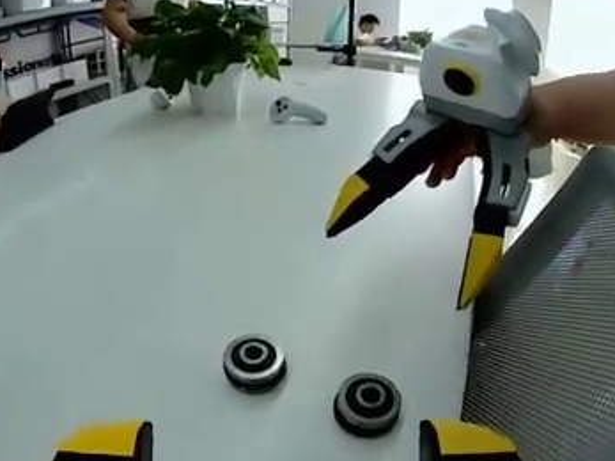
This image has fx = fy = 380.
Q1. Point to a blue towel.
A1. Not in frame.

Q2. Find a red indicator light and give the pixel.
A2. No red indicator light in this image.

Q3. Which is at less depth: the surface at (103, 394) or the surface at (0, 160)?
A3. surface at (103, 394)

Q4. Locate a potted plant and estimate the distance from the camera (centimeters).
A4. (202, 39), 73 cm

